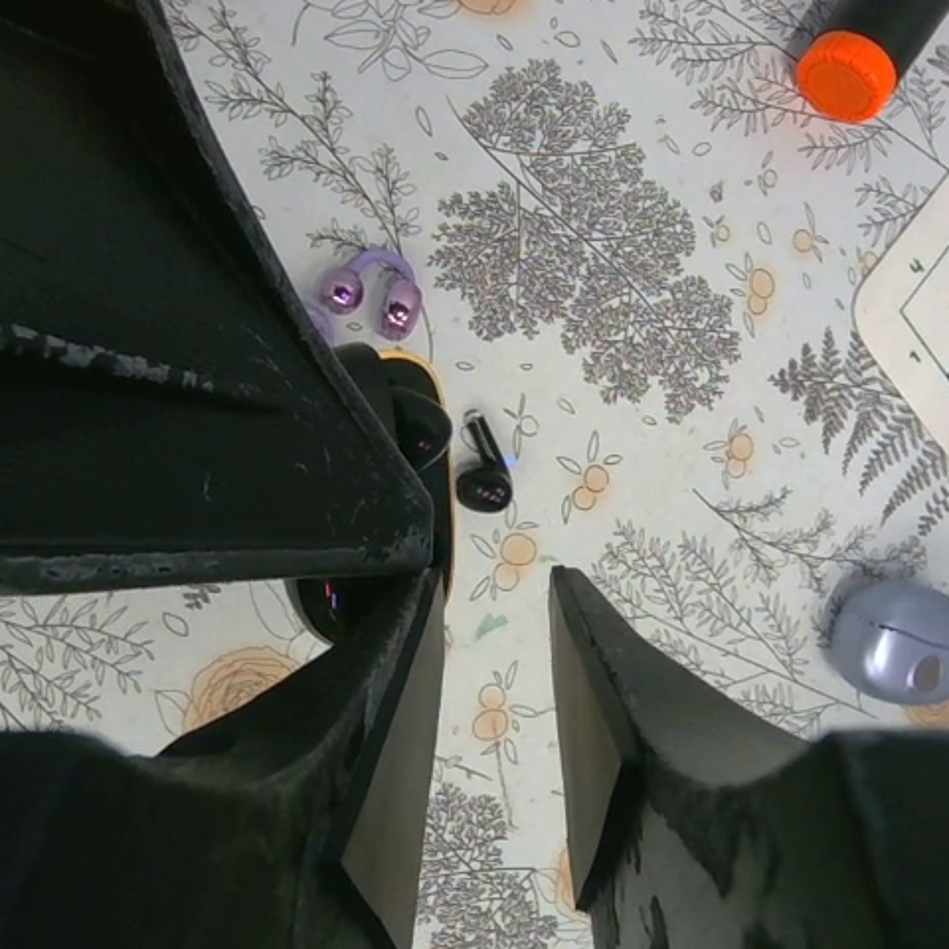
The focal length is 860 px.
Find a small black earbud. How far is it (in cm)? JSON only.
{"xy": [481, 483], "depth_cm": 27.2}
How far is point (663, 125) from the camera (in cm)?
29.0
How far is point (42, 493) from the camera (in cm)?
9.0
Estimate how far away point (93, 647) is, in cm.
24.4
